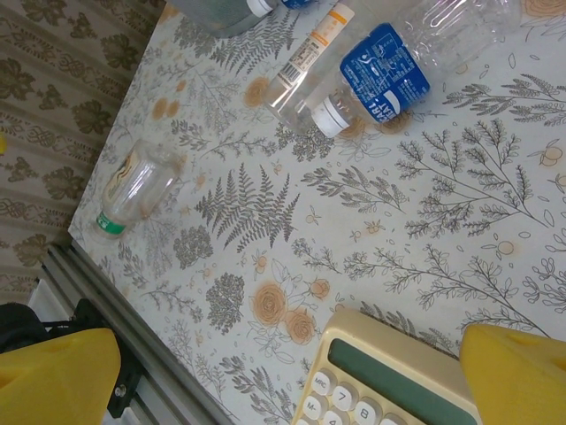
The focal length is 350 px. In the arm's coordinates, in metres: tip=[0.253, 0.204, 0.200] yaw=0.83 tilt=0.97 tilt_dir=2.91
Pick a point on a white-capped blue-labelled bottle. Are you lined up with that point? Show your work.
White-capped blue-labelled bottle: at (408, 55)
Going straight down, the gripper lands at: (447, 341)
Gap right in the image ≈ 0.021 m (measured in the arm's xy plane; from this camera angle, the point appears left of the landing spot)
Gap up in the image ≈ 0.192 m
Image right, in the arm's axes = (cos(yaw), sin(yaw)) = (cos(0.83), sin(0.83)) = (0.675, 0.738)
Image up, in the arm's axes = (-sin(yaw), cos(yaw)) = (-0.738, 0.675)
Move = gap right * image right + gap up * image up = 0.021 * (0.675, 0.738) + 0.192 * (-0.738, 0.675) = (-0.128, 0.145) m
Target = tip + move = (0.253, 0.204) + (-0.128, 0.145) = (0.125, 0.349) m
Distance to move = sqrt((-0.128)^2 + 0.145^2) = 0.193 m
Lined up (within 0.02 m)? 0.193 >= 0.02, so no
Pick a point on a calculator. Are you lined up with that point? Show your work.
Calculator: at (372, 376)
Going straight down, the gripper lands at: (447, 341)
Gap right in the image ≈ -0.048 m
Gap up in the image ≈ -0.022 m
Image right, in the arm's axes = (cos(yaw), sin(yaw)) = (cos(0.83), sin(0.83)) = (0.675, 0.738)
Image up, in the arm's axes = (-sin(yaw), cos(yaw)) = (-0.738, 0.675)
Move = gap right * image right + gap up * image up = -0.048 * (0.675, 0.738) + (-0.022) * (-0.738, 0.675) = (-0.016, -0.050) m
Target = tip + move = (0.253, 0.204) + (-0.016, -0.050) = (0.237, 0.154) m
Distance to move = sqrt((-0.016)^2 + (-0.050)^2) = 0.052 m
Lined up (within 0.02 m)? 0.052 >= 0.02, so no
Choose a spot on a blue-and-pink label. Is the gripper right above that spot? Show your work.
Blue-and-pink label: at (380, 70)
Going straight down, the gripper lands at: (447, 341)
Gap right in the image ≈ 0.000 m
Gap up in the image ≈ 0.187 m
Image right, in the arm's axes = (cos(yaw), sin(yaw)) = (cos(0.83), sin(0.83)) = (0.675, 0.738)
Image up, in the arm's axes = (-sin(yaw), cos(yaw)) = (-0.738, 0.675)
Move = gap right * image right + gap up * image up = 0.000 * (0.675, 0.738) + 0.187 * (-0.738, 0.675) = (-0.138, 0.126) m
Target = tip + move = (0.253, 0.204) + (-0.138, 0.126) = (0.115, 0.330) m
Distance to move = sqrt((-0.138)^2 + 0.126^2) = 0.187 m
Lined up (within 0.02 m)? 0.187 >= 0.02, so no
